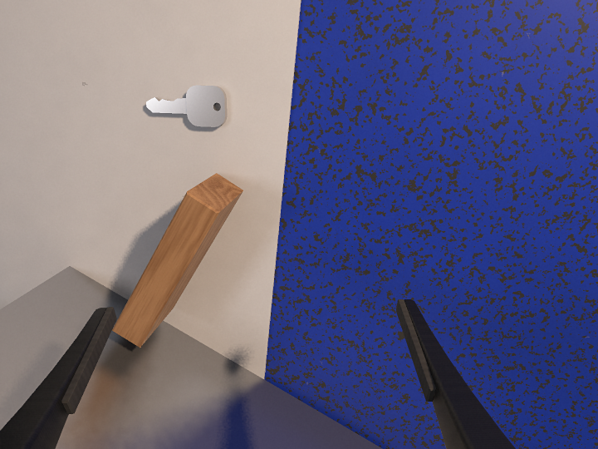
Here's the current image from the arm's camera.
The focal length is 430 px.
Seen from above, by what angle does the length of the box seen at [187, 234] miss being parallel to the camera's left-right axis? 58°.
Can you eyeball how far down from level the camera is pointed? 70°.
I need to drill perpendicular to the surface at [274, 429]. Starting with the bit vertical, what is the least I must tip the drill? 90°.
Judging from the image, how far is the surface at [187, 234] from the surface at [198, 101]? 7cm.
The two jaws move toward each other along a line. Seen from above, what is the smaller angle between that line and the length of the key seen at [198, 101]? 2°.
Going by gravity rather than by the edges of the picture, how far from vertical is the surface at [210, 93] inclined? 90°.
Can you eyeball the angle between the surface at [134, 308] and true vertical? 90°.
